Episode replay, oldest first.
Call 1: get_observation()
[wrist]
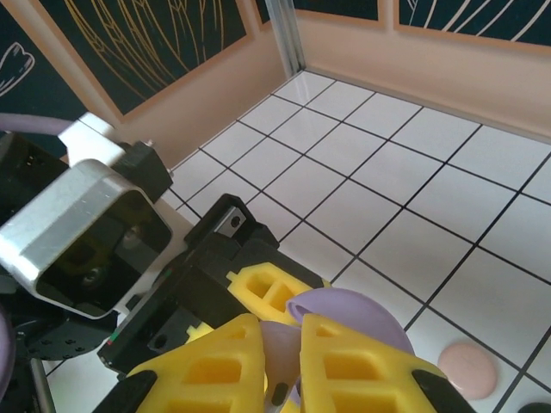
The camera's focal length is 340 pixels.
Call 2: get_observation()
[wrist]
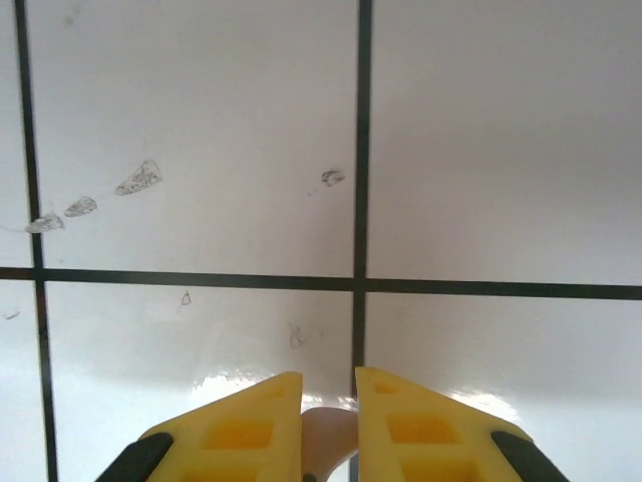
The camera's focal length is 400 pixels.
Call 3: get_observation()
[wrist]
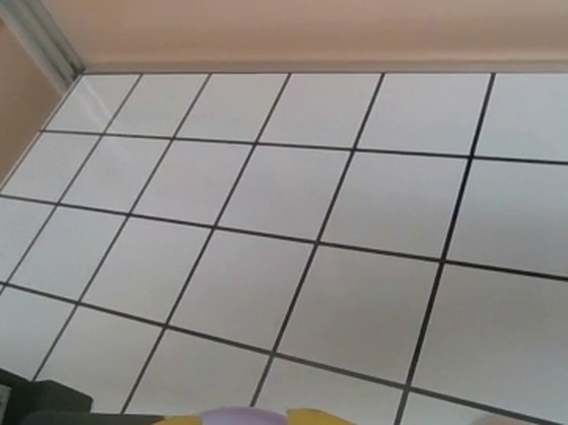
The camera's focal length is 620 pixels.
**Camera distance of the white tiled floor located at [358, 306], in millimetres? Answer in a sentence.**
It's roughly 461mm from the lens.

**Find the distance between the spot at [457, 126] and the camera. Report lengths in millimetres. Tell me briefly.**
Maybe 536mm.

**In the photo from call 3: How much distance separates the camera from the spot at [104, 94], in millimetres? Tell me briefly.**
About 740mm from the camera.

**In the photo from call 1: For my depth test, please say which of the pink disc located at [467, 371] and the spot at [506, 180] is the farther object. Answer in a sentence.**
The spot at [506, 180], it's more distant.

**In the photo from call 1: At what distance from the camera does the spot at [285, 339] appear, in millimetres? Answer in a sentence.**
I'd say 91mm.

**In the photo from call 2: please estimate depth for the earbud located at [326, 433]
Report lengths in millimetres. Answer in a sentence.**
I'd estimate 93mm.

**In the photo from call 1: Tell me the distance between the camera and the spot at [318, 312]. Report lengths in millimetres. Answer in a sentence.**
Its depth is about 107mm.

